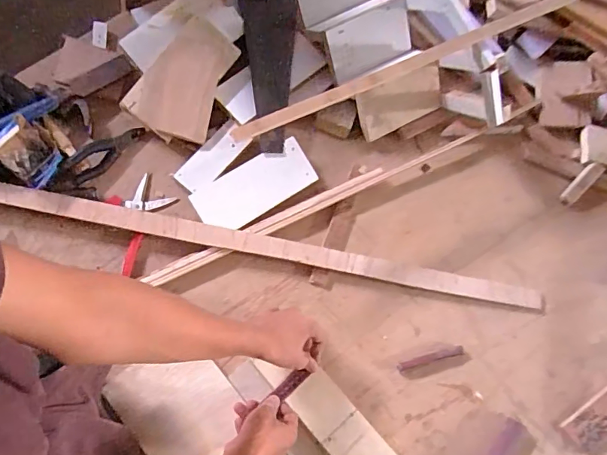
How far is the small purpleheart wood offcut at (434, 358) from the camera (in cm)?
67.9
